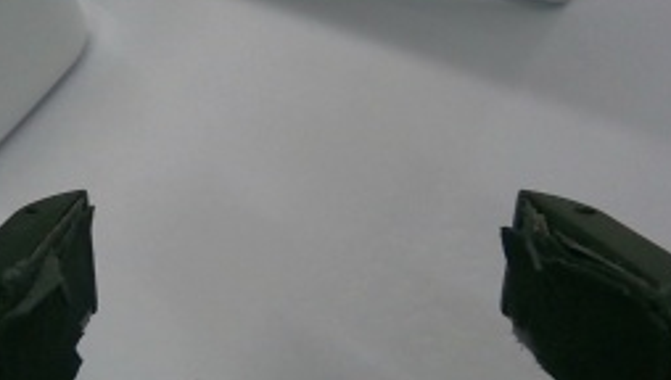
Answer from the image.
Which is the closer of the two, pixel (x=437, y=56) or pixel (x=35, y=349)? It's pixel (x=35, y=349).
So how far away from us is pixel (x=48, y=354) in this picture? Maybe 0.072 m.
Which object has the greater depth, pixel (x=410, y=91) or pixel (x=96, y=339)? Pixel (x=410, y=91) lies farther out.
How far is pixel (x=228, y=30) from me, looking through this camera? 0.233 m or so.
